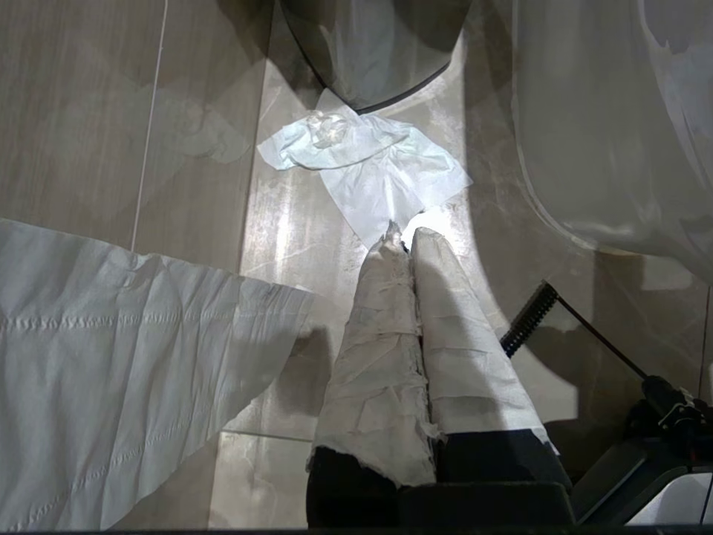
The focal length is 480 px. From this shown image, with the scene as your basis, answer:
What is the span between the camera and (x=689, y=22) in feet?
0.79

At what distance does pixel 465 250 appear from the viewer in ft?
2.06

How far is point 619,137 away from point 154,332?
1.330ft

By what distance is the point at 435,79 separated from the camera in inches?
25.80

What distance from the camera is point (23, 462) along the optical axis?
0.392 ft

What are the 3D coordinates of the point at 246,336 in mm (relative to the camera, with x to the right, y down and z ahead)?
(-73, 46, 316)

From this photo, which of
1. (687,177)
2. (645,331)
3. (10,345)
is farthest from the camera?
(645,331)

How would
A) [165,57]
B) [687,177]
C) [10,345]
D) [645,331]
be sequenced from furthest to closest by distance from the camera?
[645,331] → [165,57] → [687,177] → [10,345]

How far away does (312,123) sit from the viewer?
642mm

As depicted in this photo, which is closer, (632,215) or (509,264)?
(632,215)

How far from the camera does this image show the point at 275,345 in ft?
1.41

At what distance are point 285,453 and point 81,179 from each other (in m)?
0.46

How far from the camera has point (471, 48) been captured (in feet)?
2.17

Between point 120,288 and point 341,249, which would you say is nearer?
point 120,288

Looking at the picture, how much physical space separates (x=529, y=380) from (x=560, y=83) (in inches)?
13.90

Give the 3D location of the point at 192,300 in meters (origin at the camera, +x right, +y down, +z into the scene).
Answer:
(-0.072, 0.015, 0.211)

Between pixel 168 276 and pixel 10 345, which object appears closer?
pixel 10 345

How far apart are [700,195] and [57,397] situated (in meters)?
0.32

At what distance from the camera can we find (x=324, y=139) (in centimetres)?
64.1

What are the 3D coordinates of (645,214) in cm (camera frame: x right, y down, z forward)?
(25.6, -4.7, 42.0)

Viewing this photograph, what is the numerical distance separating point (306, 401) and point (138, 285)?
498 mm

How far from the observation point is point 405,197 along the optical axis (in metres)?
0.64

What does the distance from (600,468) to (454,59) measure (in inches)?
20.87
